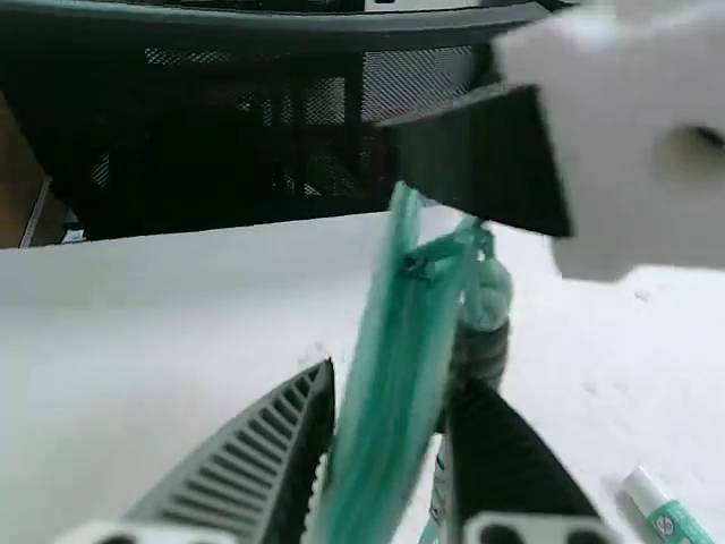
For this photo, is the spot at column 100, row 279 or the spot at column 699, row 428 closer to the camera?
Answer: The spot at column 699, row 428.
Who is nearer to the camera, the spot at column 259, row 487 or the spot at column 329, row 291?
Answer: The spot at column 259, row 487.
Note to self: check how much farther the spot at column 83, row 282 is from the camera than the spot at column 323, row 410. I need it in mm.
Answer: ~304 mm.
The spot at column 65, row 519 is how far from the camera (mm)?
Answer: ~272 mm.
